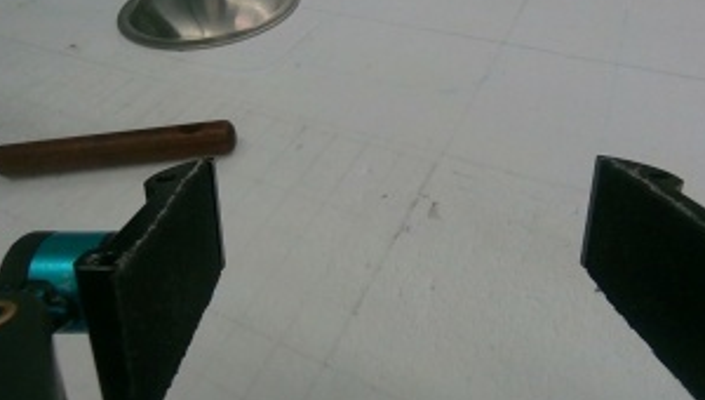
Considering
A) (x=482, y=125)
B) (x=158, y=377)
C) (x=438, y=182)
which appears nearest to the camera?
(x=158, y=377)

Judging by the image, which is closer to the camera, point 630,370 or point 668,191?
point 668,191

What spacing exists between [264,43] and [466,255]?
22.3 centimetres

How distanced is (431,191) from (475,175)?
0.025m

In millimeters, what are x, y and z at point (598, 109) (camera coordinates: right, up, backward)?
(137, 51, -282)

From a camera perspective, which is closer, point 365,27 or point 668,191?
point 668,191

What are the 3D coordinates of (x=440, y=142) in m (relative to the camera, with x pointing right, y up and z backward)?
(0.047, 0.031, -0.271)

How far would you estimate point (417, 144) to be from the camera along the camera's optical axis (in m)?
0.271

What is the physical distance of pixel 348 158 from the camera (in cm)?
26.6

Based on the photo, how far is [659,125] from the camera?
26.8cm

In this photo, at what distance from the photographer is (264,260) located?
0.224m

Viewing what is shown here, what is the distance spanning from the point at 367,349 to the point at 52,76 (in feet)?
0.973

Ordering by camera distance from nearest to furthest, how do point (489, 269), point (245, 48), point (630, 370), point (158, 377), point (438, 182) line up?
point (158, 377) → point (630, 370) → point (489, 269) → point (438, 182) → point (245, 48)

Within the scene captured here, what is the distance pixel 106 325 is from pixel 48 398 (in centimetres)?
1.8

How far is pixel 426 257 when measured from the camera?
0.219m

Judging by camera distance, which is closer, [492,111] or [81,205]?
[81,205]

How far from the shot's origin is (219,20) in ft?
1.238

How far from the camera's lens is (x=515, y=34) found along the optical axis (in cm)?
34.5

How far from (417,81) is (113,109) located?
18.9cm

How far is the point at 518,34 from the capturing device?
1.133 feet

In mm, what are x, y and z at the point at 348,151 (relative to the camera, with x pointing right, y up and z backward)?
(-2, 26, -270)

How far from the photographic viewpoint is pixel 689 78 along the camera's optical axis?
296 mm

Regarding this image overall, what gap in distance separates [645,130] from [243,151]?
21.4 cm
